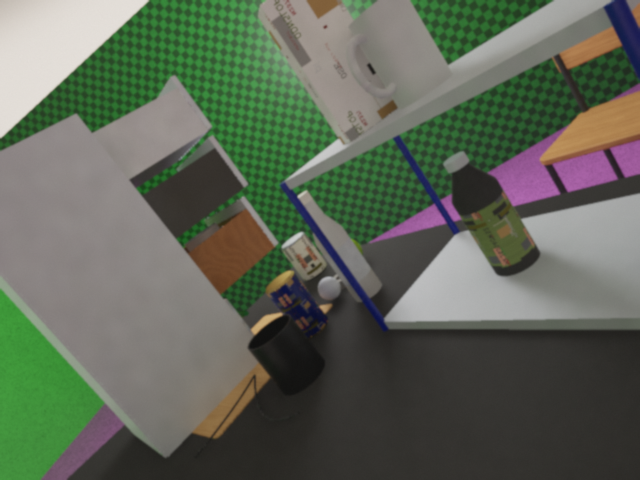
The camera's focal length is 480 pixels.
For the log: distance between the ball near (329, 288) and the box near (324, 62)?
[A] 52 cm
[B] 97 cm
Answer: [A]
For the log: distance between the can near (304, 256) and the mug near (287, 355)?
[A] 27 cm
[B] 50 cm
Answer: [B]
For the log: distance between the spot at pixel (435, 479) and the spot at pixel (261, 70)?
[A] 193 cm
[B] 360 cm
[C] 674 cm
[D] 103 cm
Answer: [B]
For the log: distance between the spot at pixel (297, 178) and the spot at pixel (626, 43)?
[A] 29 cm
[B] 20 cm
[C] 43 cm
[D] 14 cm
Answer: [C]
For the log: distance between the spot at pixel (143, 412) and the spot at pixel (428, 21)?
[A] 732 cm
[B] 333 cm
Answer: [B]
How far away from the viewer does the spot at pixel (626, 43) sit?
[A] 32 cm
[B] 16 cm
Answer: [A]
Under 40 cm from the camera, the mug near (287, 355)?
[A] No
[B] Yes
Answer: [A]
Depth of the ball near (329, 288) from the viewer?
[A] 65 cm
[B] 99 cm
Answer: [B]
